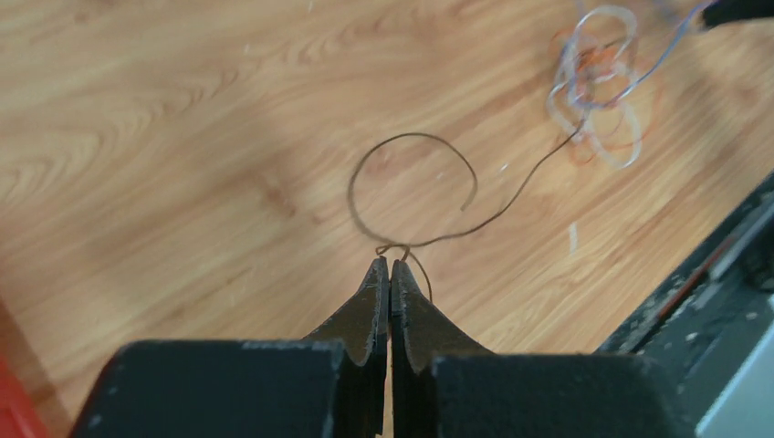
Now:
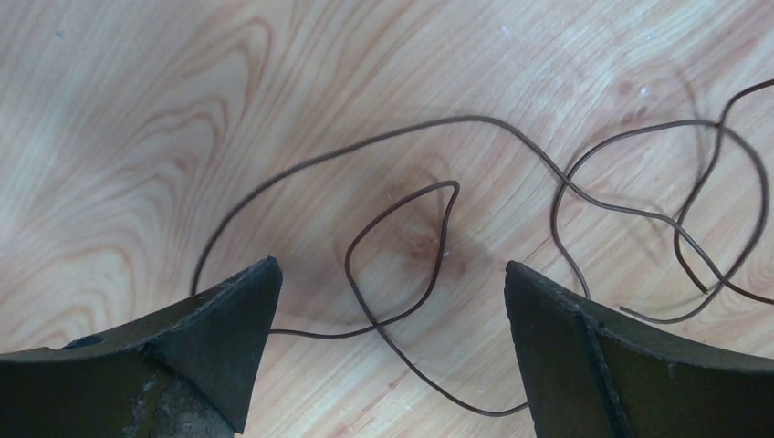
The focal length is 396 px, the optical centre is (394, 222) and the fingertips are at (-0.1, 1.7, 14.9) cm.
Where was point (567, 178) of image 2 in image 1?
[353, 182]
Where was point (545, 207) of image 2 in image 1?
[342, 193]
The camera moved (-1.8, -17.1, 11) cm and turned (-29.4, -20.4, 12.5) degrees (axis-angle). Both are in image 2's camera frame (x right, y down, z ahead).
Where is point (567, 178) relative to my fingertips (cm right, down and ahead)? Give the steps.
In image 1: (353, 182)
Lens distortion: small
Corrected for the turn = (353, 182) rotated by (29.4, 20.4, -12.5) degrees = (469, -66)
Shift in y = -66 - 178 = -244 px
Pixels from centre = -66 - 222 = -288 px
Depth = (focal length * move down - pixels from centre * move ahead) / shift = (396 * (-17.1) - (-288) * 11) / (-244) = (-6771.6 - (-3168)) / (-244) = -3603.6 / (-244) = 14.8 cm
Right of the camera = (x - centre x) * depth / focal length = (567 - 394) * 14.8 / 396 = 6.5 cm
Down from the camera = (y - centre y) * depth / focal length = (178 - 222) * 14.8 / 396 = -1.6 cm
From the fingertips = (right, down, depth) - fingertips = (6.5, -1.6, 14.8) - (-0.1, 1.7, 14.9) = (6.6, -3.3, -0.1) cm
If I closed now, would that point be between the fingertips? no
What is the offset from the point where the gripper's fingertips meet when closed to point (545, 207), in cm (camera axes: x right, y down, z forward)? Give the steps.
In image 1: (342, 193)
Lens distortion: small
Corrected for the turn = (342, 193) rotated by (29.4, 20.4, -12.5) degrees = (458, -46)
Shift in y = -46 - 207 = -253 px
Pixels from centre = -46 - 222 = -268 px
Depth = (focal length * move down - pixels from centre * move ahead) / shift = (396 * (-17.1) - (-268) * 11) / (-253) = (-6771.6 - (-2948)) / (-253) = -3823.6 / (-253) = 15.1 cm
Right of the camera = (x - centre x) * depth / focal length = (545 - 394) * 15.1 / 396 = 5.8 cm
Down from the camera = (y - centre y) * depth / focal length = (207 - 222) * 15.1 / 396 = -0.6 cm
From the fingertips = (right, down, depth) - fingertips = (5.8, -0.6, 15.1) - (-0.1, 1.7, 14.9) = (5.9, -2.3, 0.2) cm
If I closed now, would that point be between the fingertips? no
